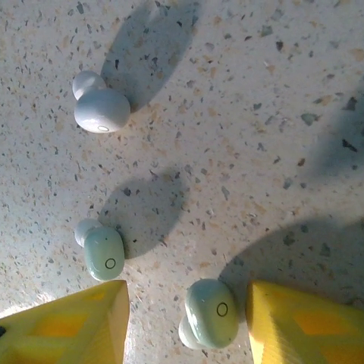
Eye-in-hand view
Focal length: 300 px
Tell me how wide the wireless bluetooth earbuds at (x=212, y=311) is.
17 mm
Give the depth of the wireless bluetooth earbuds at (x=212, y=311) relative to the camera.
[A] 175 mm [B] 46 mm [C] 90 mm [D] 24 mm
[C] 90 mm
